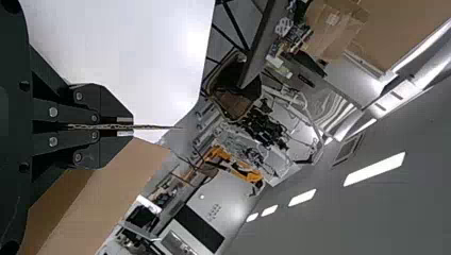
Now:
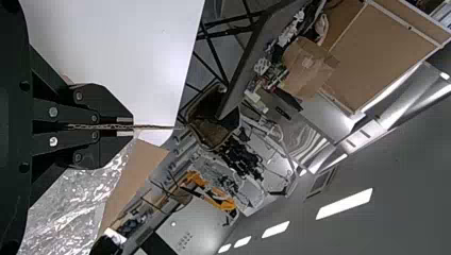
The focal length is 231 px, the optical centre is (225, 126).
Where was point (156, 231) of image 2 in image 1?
[187, 203]
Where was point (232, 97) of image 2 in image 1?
[253, 63]
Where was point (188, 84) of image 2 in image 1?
[208, 57]
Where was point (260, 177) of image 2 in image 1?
[285, 147]
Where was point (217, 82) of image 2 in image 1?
[236, 51]
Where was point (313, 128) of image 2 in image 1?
[338, 93]
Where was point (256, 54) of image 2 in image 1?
[278, 12]
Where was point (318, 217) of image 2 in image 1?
[346, 184]
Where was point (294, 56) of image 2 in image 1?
[317, 13]
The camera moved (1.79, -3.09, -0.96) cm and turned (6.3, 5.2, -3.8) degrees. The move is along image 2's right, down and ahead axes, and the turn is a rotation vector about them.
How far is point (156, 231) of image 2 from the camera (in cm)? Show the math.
Match in image 1: (187, 203)
Lens distortion: small
With the camera's turn undone = (187, 203) rotated by (-6.3, -5.2, 3.8) degrees = (157, 231)
Shift in x = 157 - 156 = 1 px, too small to triangulate
Depth by eye ≈ 917.7 cm
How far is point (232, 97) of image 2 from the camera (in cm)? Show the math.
Match in image 1: (253, 63)
Lens distortion: small
With the camera's turn undone = (253, 63) rotated by (-6.3, -5.2, 3.8) degrees = (235, 91)
Shift in y = 91 - 97 = -6 px, too small to triangulate
Depth by eye ≈ 134.4 cm
